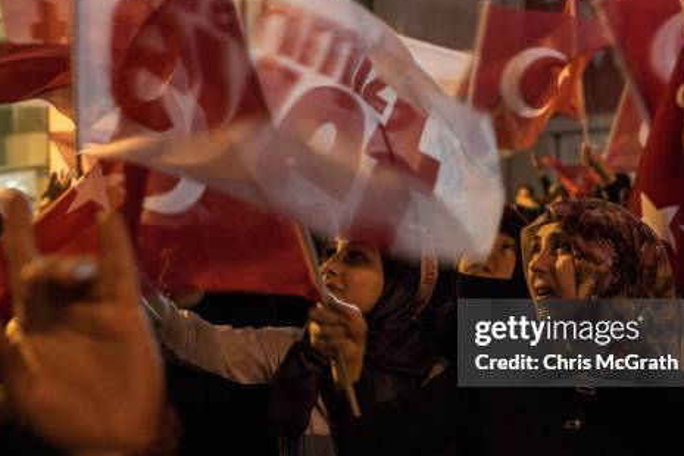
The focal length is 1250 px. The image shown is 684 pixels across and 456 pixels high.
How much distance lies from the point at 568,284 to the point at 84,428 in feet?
4.75

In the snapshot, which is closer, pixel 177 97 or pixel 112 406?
pixel 112 406

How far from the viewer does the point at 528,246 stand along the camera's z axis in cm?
264

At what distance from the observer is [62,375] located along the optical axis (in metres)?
1.21

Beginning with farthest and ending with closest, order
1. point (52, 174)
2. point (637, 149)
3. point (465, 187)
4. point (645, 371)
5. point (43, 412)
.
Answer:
1. point (637, 149)
2. point (52, 174)
3. point (465, 187)
4. point (645, 371)
5. point (43, 412)

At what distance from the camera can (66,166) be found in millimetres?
5000

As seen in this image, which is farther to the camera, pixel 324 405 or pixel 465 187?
pixel 465 187

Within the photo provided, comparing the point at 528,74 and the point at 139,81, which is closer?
the point at 139,81

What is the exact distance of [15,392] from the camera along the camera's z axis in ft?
3.96

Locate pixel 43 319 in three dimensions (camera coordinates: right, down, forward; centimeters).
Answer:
(-29, 9, 120)

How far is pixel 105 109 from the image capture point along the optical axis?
2924mm

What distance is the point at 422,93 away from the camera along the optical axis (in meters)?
4.25

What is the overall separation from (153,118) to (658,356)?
1.21 metres

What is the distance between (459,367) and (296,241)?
0.46 m

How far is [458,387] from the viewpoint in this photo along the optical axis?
8.57 feet

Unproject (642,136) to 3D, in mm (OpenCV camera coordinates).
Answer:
(1667, -511, 6893)

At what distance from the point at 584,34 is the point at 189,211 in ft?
11.9

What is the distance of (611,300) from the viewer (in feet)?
8.11

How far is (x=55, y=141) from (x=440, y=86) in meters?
1.51

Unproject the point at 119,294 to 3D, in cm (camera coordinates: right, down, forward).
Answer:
(-21, 6, 120)

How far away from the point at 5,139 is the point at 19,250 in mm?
13490

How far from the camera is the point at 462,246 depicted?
3.12 metres

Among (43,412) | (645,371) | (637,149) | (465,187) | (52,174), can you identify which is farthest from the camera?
(637,149)
